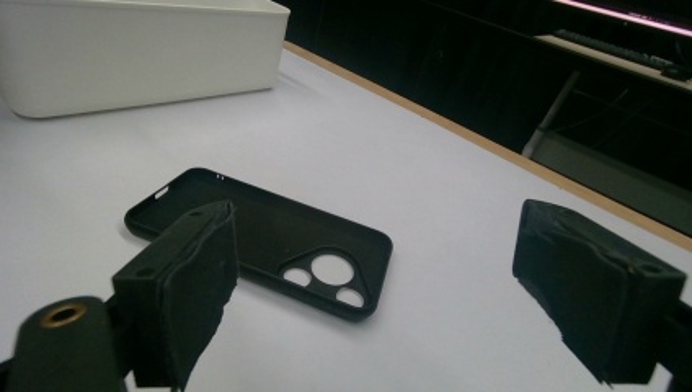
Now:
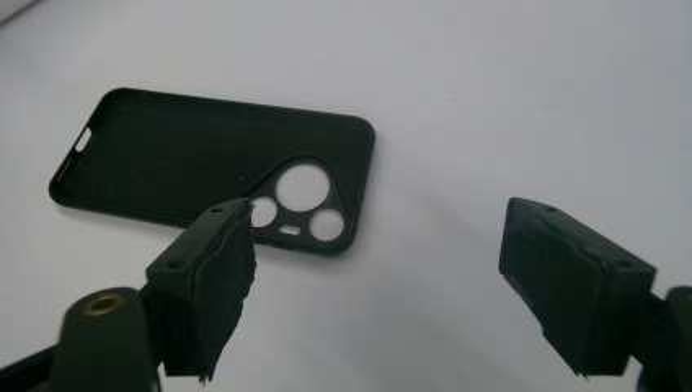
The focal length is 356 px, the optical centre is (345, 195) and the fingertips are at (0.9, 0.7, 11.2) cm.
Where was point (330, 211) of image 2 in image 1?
[353, 291]
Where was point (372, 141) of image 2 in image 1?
[391, 251]
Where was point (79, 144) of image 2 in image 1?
[157, 194]
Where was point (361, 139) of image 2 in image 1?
[382, 248]
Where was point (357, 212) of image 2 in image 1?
[377, 296]
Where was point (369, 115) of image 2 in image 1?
[388, 235]
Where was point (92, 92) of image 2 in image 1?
[182, 164]
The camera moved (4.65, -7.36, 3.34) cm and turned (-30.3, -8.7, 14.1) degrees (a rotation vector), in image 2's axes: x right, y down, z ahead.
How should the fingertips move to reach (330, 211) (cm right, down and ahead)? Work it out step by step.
Same point in image 1: (353, 291)
Lens distortion: small
With the camera's turn undone = (353, 291) rotated by (30.3, 8.7, -14.1) degrees = (408, 88)
Parallax in y = 88 - 211 = -123 px
Pixels from centre = 88 - 195 = -107 px
Depth = (focal length * move down - pixels from centre * move ahead) / parallax = (356 * (-7.36) - (-107) * 3.34) / (-123) = (-2620.16 - (-357.38)) / (-123) = -2262.78 / (-123) = 18.4 cm
Right of the camera = (x - centre x) * depth / focal length = (330 - 345) * 18.4 / 356 = -0.8 cm
Down from the camera = (y - centre y) * depth / focal length = (211 - 195) * 18.4 / 356 = 0.8 cm
From the fingertips = (right, down, depth) - fingertips = (-0.8, 0.8, 18.4) - (0.9, 0.7, 11.2) = (-1.7, 0.1, 7.2) cm
If I closed now, would that point be between the fingertips? no
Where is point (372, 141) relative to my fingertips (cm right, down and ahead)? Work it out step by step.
Same point in image 1: (391, 251)
Lens distortion: small
With the camera's turn undone = (391, 251) rotated by (30.3, 8.7, -14.1) degrees = (442, 34)
Parallax in y = 34 - 141 = -107 px
Pixels from centre = 34 - 195 = -161 px
Depth = (focal length * move down - pixels from centre * move ahead) / parallax = (356 * (-7.36) - (-161) * 3.34) / (-107) = (-2620.16 - (-537.74)) / (-107) = -2082.42 / (-107) = 19.5 cm
Right of the camera = (x - centre x) * depth / focal length = (372 - 345) * 19.5 / 356 = 1.5 cm
Down from the camera = (y - centre y) * depth / focal length = (141 - 195) * 19.5 / 356 = -3.0 cm
From the fingertips = (right, down, depth) - fingertips = (1.5, -3.0, 19.5) - (0.9, 0.7, 11.2) = (0.6, -3.7, 8.3) cm
If I closed now, would that point be between the fingertips? no
